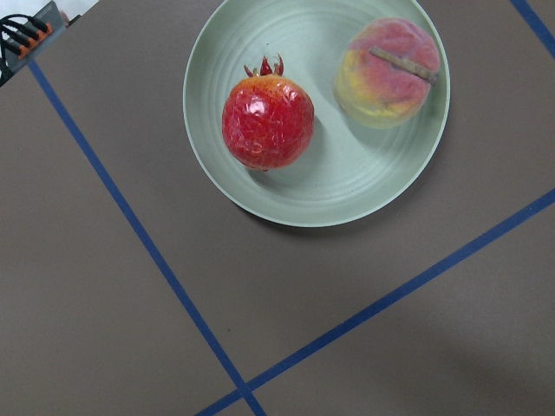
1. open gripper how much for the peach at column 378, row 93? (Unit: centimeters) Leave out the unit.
6.9
